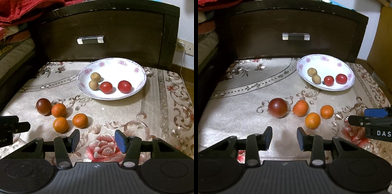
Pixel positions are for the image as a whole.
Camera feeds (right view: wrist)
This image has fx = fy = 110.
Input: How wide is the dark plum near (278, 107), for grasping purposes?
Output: around 4.0 cm
